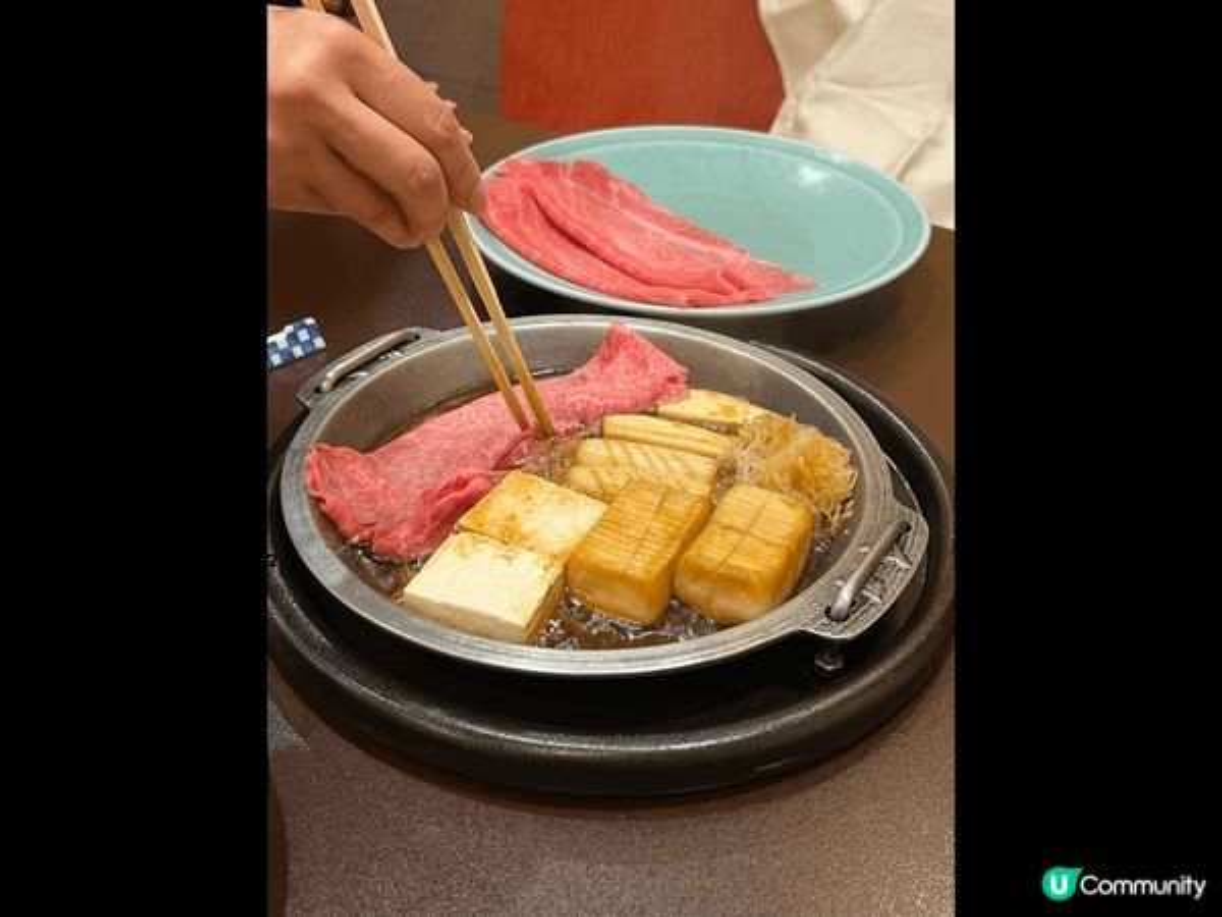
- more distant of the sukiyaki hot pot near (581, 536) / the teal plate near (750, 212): The teal plate.
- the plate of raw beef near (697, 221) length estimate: 12 inches.
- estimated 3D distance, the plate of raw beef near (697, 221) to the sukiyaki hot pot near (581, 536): 17 inches.
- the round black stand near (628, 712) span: 10 inches.
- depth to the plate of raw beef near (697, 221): 42 inches.
